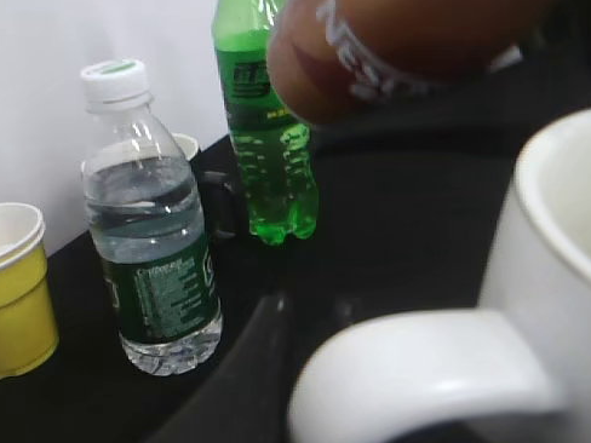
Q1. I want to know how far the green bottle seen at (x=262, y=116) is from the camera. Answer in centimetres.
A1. I'd estimate 40.5 cm.

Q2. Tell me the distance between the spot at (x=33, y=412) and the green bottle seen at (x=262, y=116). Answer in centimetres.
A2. Approximately 22.3 cm.

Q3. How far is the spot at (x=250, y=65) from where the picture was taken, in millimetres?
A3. It's 387 mm away.

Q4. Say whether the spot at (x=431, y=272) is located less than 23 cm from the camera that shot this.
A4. no

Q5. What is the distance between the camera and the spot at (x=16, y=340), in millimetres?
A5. Roughly 350 mm.

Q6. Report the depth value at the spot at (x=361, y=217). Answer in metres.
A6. About 0.478 m.

